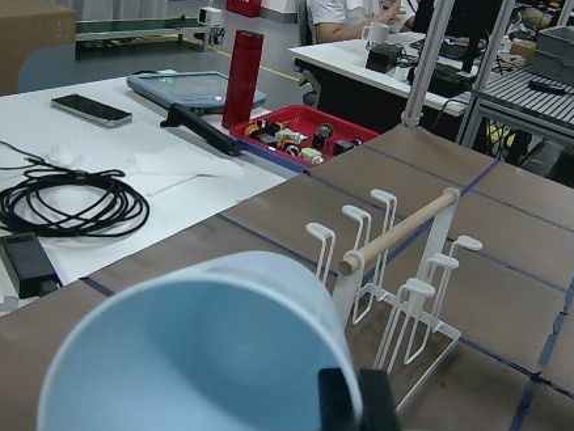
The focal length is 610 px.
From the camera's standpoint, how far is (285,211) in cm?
94.0

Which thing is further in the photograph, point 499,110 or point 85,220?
point 499,110

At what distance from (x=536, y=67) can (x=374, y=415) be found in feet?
8.332

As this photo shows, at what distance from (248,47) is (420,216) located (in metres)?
0.824

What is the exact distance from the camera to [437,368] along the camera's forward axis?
68.6cm

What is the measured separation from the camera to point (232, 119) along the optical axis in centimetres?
139.1

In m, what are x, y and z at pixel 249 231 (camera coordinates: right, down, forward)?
(-0.053, 0.022, 0.868)

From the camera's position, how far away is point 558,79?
2340 mm

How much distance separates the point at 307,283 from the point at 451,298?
663 millimetres

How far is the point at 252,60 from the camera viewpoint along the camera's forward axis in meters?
1.337

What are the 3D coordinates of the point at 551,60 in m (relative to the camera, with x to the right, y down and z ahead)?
(1.049, -0.614, 2.346)

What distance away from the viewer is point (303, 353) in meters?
0.218

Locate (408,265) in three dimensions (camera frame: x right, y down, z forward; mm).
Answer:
(174, 71, 870)

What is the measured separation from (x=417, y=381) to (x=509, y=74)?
194.2 centimetres

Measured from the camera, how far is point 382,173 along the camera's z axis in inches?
45.41

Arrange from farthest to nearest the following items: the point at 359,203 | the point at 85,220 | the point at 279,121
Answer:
the point at 279,121 → the point at 359,203 → the point at 85,220

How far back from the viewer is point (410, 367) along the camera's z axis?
679mm

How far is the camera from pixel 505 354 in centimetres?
73.3

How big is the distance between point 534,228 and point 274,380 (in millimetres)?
956

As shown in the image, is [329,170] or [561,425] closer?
[561,425]

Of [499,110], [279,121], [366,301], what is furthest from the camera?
[499,110]

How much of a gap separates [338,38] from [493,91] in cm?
83.9

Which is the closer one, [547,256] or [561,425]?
[561,425]
